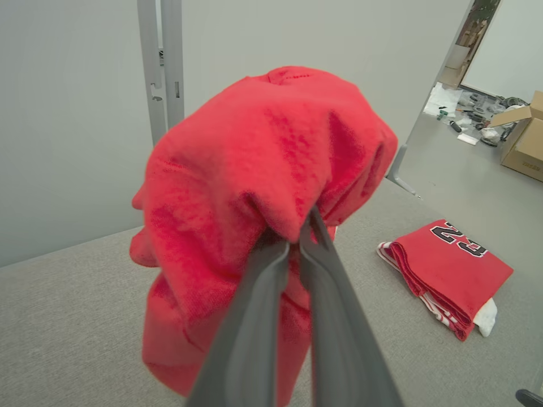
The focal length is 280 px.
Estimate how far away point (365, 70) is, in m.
0.906
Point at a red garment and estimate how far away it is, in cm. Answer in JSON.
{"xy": [451, 269], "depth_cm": 43.1}
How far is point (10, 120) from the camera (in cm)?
45.6
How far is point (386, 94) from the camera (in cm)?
104.2
